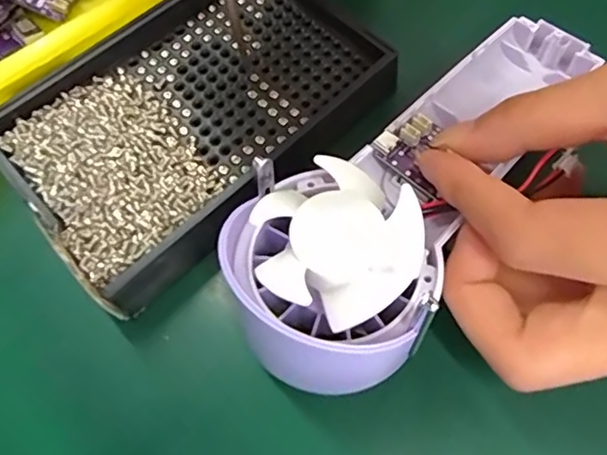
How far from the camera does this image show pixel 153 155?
8.19 inches

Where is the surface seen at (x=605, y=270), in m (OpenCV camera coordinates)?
(0.074, 0.010, 0.130)

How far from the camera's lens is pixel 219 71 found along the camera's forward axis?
8.79 inches

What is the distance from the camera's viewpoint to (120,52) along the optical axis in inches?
8.92

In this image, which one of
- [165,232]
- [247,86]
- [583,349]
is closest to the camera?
[583,349]

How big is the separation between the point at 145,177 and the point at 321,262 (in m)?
0.086

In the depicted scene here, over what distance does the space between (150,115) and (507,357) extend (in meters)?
0.153

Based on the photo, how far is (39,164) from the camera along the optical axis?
0.207 m

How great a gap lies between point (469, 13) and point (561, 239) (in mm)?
249

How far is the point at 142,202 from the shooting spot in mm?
199

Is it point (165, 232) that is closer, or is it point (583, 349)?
point (583, 349)

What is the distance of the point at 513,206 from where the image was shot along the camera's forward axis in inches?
5.80

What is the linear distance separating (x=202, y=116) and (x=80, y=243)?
0.064 metres

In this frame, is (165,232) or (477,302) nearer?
(477,302)

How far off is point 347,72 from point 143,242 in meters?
0.102

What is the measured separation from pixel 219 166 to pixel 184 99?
0.035 metres

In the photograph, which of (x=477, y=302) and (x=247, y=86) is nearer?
(x=477, y=302)

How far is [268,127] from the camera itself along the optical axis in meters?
0.212

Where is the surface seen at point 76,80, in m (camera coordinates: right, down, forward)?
(-0.089, -0.059, 0.221)

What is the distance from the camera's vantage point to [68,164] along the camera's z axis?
8.13 inches

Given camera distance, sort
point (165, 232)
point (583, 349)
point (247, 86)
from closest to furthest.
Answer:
1. point (583, 349)
2. point (165, 232)
3. point (247, 86)

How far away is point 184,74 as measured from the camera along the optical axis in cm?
22.4

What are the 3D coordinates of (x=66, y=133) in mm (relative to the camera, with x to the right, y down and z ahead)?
(-87, -37, 212)
